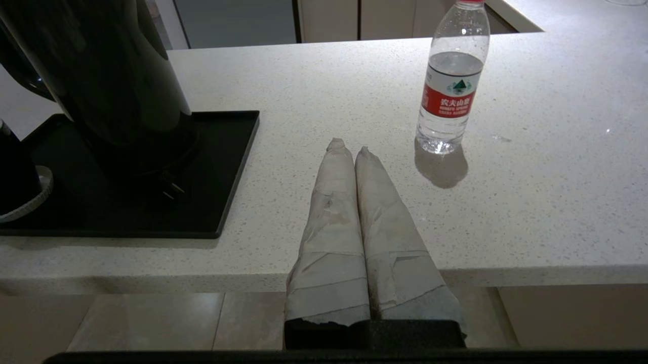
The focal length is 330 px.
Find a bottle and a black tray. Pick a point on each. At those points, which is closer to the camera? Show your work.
Bottle: pixel (462, 34), depth: about 33.5 cm
Black tray: pixel (88, 209), depth: about 39.6 cm
Depths: 33.5 < 39.6
Closer: bottle
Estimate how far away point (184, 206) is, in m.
0.391
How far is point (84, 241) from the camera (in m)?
0.366
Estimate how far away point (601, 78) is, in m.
0.539
